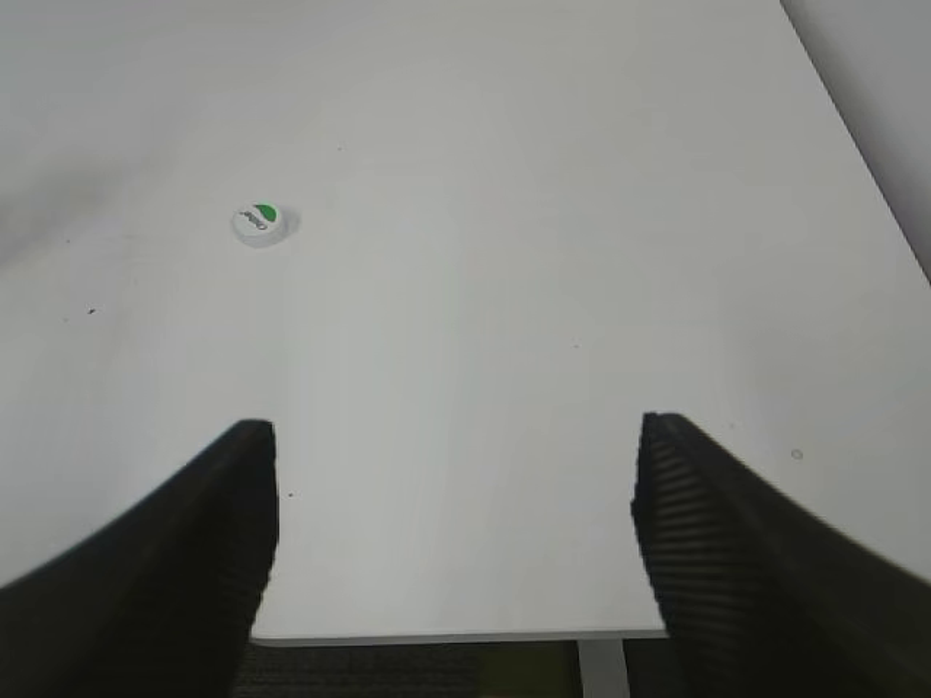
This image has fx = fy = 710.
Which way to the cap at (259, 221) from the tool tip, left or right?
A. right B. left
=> B.
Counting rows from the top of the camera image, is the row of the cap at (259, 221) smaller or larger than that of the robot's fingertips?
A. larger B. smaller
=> B.
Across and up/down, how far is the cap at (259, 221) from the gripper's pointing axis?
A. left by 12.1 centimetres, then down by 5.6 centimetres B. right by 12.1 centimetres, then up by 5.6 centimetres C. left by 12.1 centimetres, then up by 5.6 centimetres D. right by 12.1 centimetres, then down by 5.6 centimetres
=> A.
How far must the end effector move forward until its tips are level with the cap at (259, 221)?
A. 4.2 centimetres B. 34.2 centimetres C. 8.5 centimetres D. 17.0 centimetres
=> B.
